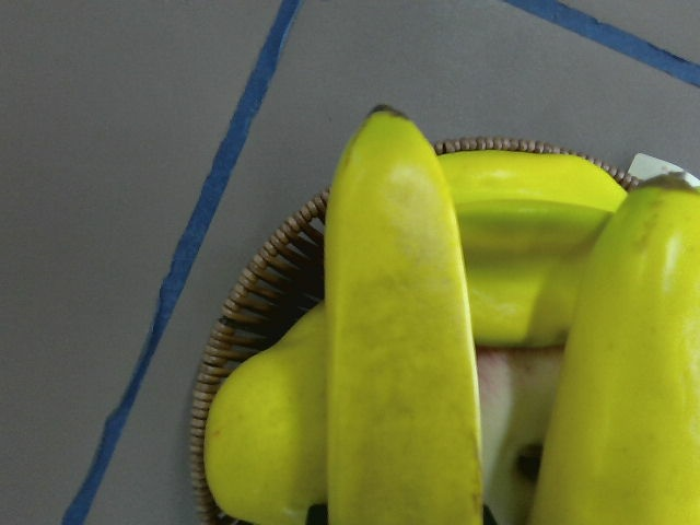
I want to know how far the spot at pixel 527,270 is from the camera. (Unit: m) 0.158 m
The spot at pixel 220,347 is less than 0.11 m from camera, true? no
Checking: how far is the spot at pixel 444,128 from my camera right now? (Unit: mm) 236 mm
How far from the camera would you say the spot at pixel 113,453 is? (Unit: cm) 23.6 cm
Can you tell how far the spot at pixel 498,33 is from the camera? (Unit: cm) 23.6 cm
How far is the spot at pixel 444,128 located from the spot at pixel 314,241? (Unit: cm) 8.6 cm
